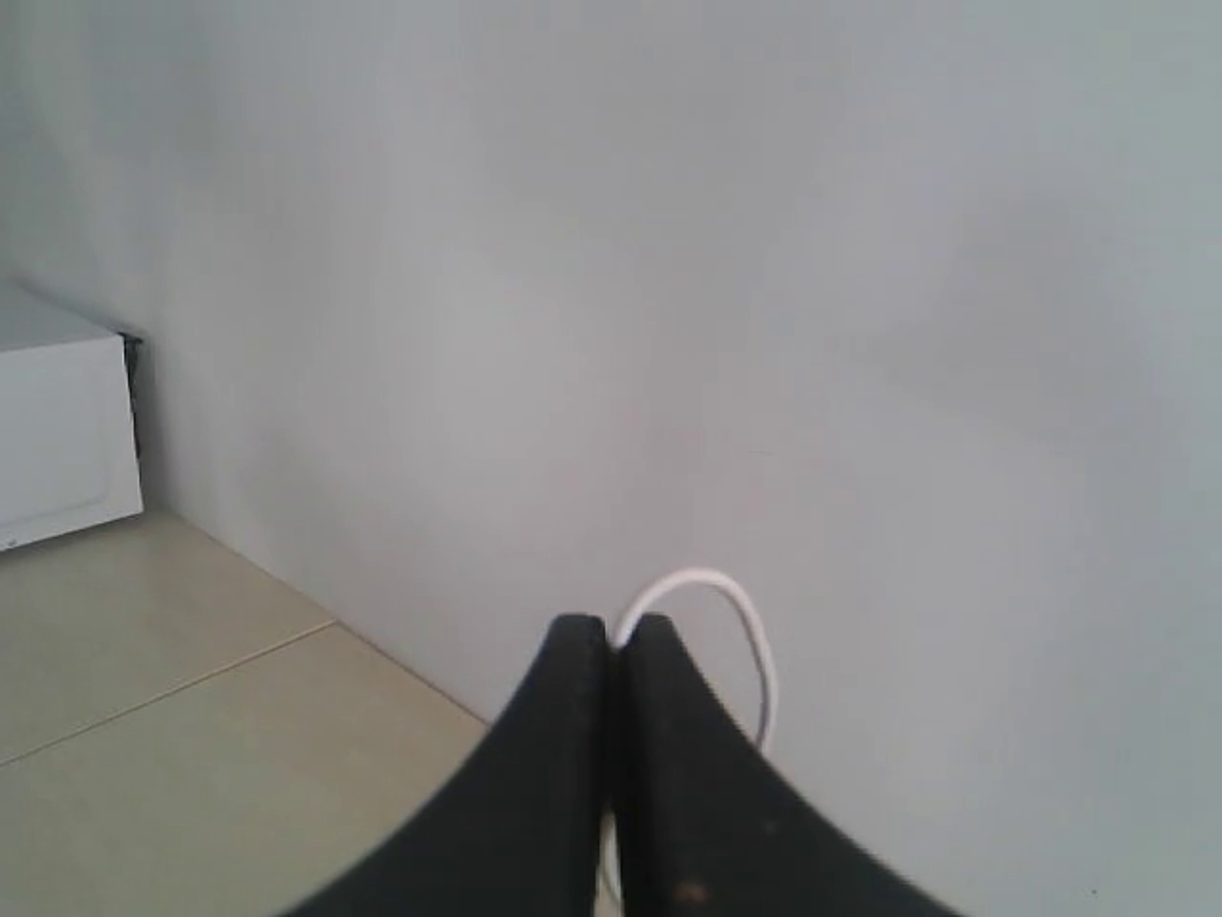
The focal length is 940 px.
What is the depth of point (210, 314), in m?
1.10
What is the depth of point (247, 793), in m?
0.81
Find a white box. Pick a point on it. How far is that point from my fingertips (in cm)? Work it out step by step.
Where the fingertips would meet: pixel (604, 671), depth ~ 12.0 cm
White box: pixel (69, 476), depth ~ 121.4 cm
Forward = object depth - fingertip depth = 121.4 - 12.0 = 109.4 cm
Right of the fingertips ~ -68.8 cm
Down from the fingertips ~ 3.9 cm
Straight-line distance = sqrt(forward**2 + right**2 + down**2) = sqrt(109.4**2 + (-68.8)**2 + 3.9**2) = 129.3 cm
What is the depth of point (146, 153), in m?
1.11
